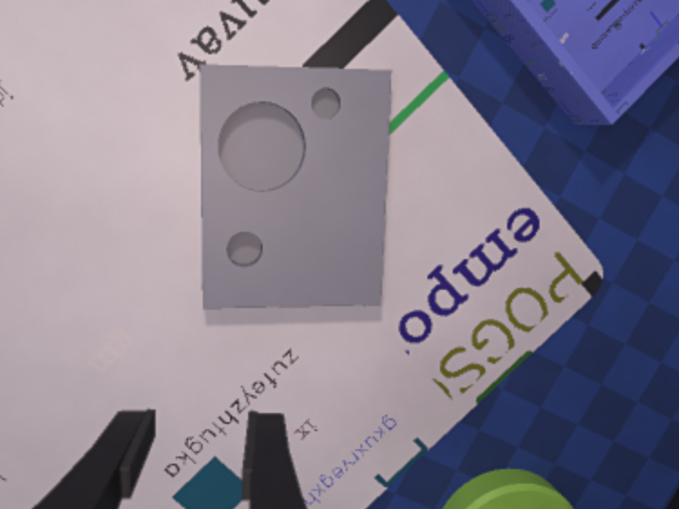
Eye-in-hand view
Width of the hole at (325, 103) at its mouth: 16 mm
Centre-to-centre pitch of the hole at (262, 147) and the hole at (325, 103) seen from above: 40 mm
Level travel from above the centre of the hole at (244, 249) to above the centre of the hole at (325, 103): 87 mm
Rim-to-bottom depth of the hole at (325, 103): 6 mm
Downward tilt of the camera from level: 74°
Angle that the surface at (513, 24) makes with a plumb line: 0°
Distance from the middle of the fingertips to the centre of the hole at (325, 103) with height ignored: 96 mm
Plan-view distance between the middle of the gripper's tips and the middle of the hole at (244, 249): 25 mm
